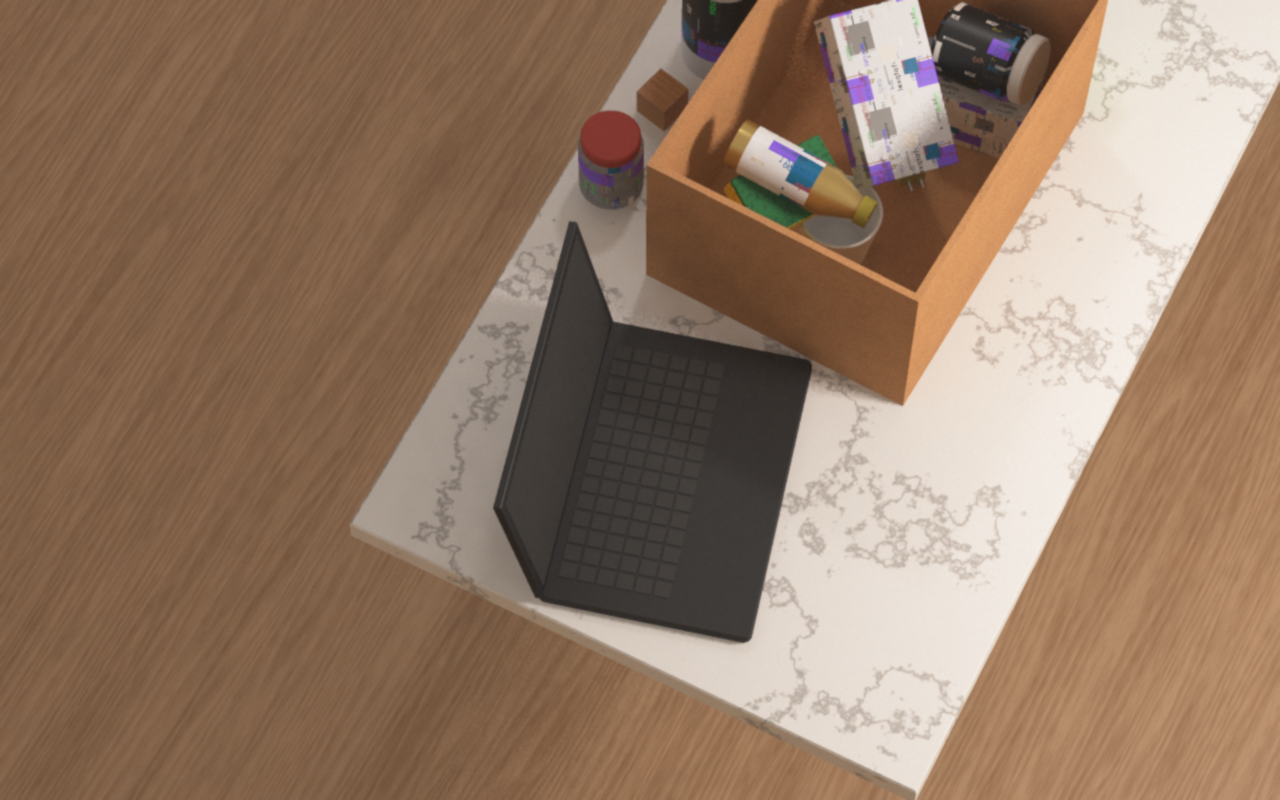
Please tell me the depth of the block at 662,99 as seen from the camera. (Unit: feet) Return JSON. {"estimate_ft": 12.1}
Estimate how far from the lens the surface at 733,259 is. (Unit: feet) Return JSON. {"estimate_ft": 11.5}
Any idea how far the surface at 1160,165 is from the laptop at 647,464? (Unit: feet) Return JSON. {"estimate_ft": 2.1}
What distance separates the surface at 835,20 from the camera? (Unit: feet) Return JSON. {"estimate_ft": 11.5}
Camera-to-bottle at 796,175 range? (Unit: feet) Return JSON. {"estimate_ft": 11.4}
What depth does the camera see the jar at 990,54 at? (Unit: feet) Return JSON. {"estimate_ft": 11.7}
